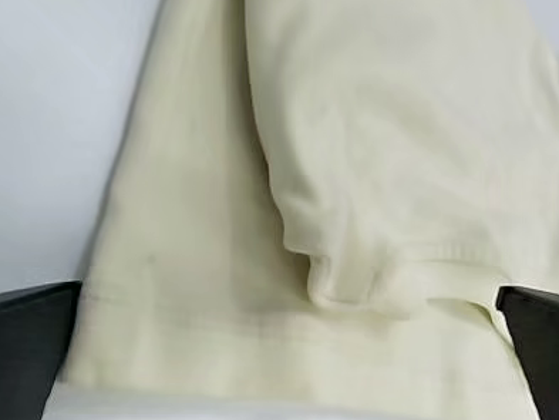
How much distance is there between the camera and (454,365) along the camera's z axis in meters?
0.16

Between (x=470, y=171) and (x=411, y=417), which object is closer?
(x=411, y=417)

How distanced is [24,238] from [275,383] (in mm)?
73

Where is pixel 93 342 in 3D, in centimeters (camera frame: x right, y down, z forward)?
(-4.1, 2.9, 9.4)

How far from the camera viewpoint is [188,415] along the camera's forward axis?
105 millimetres

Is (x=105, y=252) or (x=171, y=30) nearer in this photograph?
(x=105, y=252)

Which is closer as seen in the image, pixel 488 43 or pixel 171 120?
pixel 171 120

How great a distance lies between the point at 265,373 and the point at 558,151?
0.25 meters

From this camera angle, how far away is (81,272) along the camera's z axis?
10.0cm

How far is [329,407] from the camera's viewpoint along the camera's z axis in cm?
12.9

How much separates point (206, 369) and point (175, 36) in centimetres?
9.0

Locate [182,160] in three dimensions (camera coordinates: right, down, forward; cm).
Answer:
(-2.6, -1.3, 11.8)

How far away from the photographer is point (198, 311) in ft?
0.36

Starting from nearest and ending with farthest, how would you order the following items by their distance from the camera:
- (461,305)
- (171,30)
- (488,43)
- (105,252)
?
(105,252)
(171,30)
(461,305)
(488,43)

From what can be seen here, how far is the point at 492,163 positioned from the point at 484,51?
62mm

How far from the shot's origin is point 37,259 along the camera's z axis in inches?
3.81

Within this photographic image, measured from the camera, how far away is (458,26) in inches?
8.77

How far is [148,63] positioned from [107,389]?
84 millimetres

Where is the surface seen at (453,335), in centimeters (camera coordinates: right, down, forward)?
(7.0, 5.0, 16.6)

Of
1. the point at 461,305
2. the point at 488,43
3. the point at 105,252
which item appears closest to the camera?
the point at 105,252

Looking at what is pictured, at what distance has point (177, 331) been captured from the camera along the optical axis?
10.5cm

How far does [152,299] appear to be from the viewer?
0.10 meters

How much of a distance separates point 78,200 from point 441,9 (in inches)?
7.47
